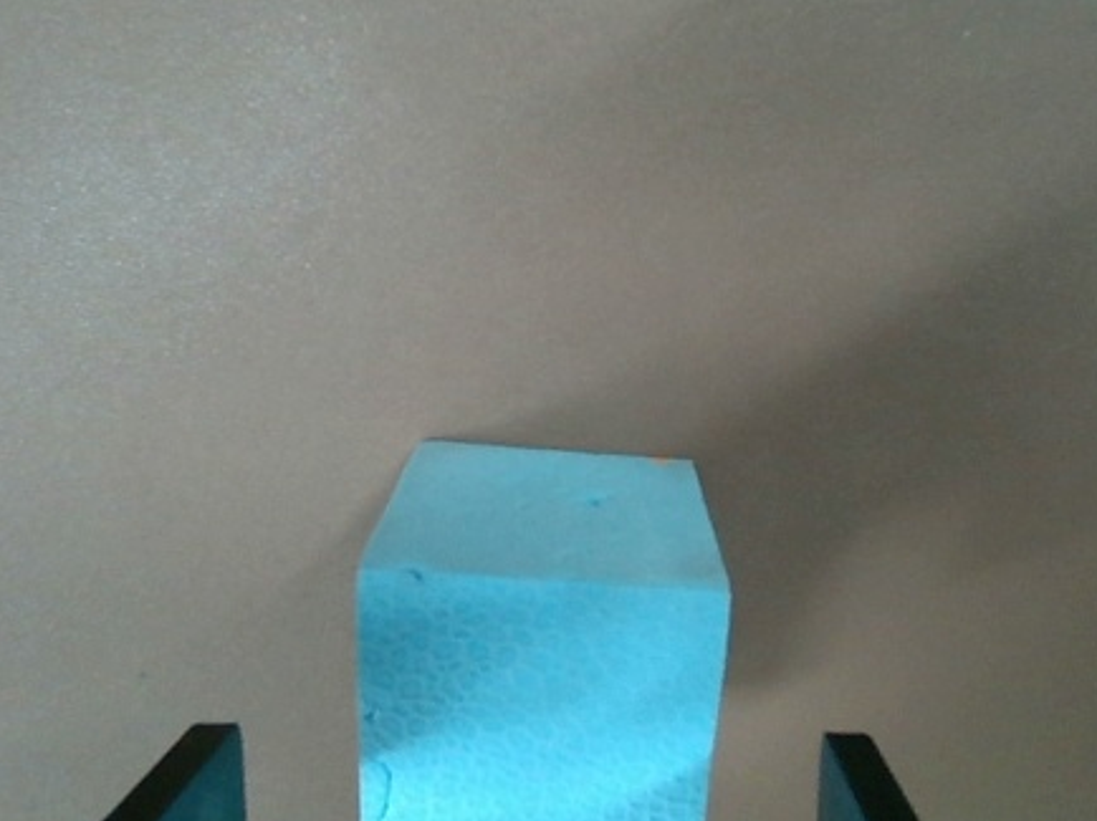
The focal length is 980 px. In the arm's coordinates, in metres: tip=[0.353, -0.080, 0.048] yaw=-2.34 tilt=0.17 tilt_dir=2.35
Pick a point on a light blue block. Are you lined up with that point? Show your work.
Light blue block: at (544, 665)
Going straight down, the gripper lands at: (532, 780)
Gap right in the image ≈ 0.003 m
Gap up in the image ≈ 0.024 m
Image right, in the arm's axes = (cos(yaw), sin(yaw)) = (cos(-2.34), sin(-2.34)) = (-0.696, -0.718)
Image up, in the arm's axes = (-sin(yaw), cos(yaw)) = (0.718, -0.696)
Move = gap right × image right + gap up × image up = 0.003 × (-0.696, -0.718) + 0.024 × (0.718, -0.696) = (0.015, -0.019) m
Target = tip + move = (0.353, -0.080) + (0.015, -0.019) = (0.368, -0.099) m
Distance to move = √(0.015² + (-0.019)²) = 0.024 m
Lined up (within 0.02 m)? 0.024 ≥ 0.02, so no
